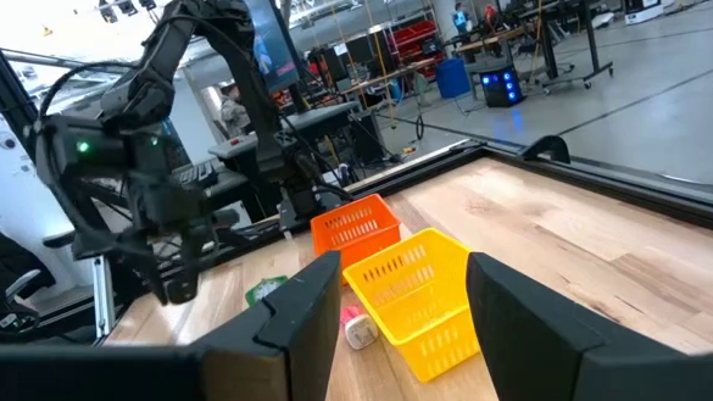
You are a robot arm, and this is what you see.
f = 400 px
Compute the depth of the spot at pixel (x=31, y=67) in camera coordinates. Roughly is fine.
375 cm

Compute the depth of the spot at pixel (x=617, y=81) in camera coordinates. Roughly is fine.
400 cm

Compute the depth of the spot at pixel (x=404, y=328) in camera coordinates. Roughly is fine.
39 cm

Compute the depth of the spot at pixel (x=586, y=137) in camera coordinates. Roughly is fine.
300 cm

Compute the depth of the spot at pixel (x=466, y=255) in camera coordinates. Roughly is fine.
37 cm

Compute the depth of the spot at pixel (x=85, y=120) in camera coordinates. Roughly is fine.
44 cm

